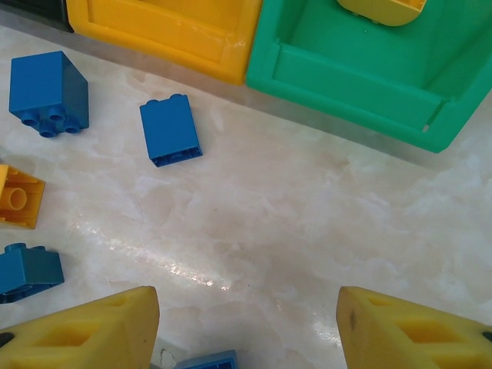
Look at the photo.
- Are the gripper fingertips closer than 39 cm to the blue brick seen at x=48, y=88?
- Yes.
